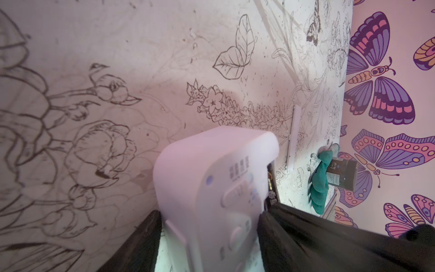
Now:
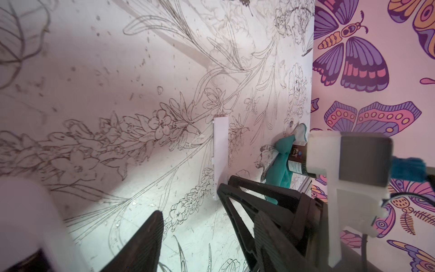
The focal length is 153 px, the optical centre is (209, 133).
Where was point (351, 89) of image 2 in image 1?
[378, 120]
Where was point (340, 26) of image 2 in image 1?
[370, 66]
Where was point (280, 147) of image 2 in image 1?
[322, 158]
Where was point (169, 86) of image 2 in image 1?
[280, 92]
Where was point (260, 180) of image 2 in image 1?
[308, 182]
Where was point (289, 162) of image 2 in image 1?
[327, 173]
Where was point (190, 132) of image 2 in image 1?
[283, 126]
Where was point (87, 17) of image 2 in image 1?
[263, 47]
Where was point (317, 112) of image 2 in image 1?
[344, 137]
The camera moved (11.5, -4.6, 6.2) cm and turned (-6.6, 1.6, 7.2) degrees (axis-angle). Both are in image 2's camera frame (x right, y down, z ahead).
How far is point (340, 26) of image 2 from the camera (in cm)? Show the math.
In image 1: (370, 66)
Lens distortion: small, but non-square pixels can throw off triangulation
Estimated depth ≈ 40.1 cm
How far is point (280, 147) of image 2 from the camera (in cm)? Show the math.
In image 1: (322, 158)
Lens distortion: small
Corrected for the turn = (322, 158) rotated by (6.6, -1.6, -7.2) degrees = (316, 126)
Shift in x = 316 - 280 = 36 px
Pixels from centre = 316 - 209 = 107 px
Depth = (focal length * move right - pixels from centre * move ahead) / shift = (153 * 11.5 - 107 * 6.2) / 36 = (1759.5 - 663.4) / 36 = 1096.1 / 36 = 30.4 cm
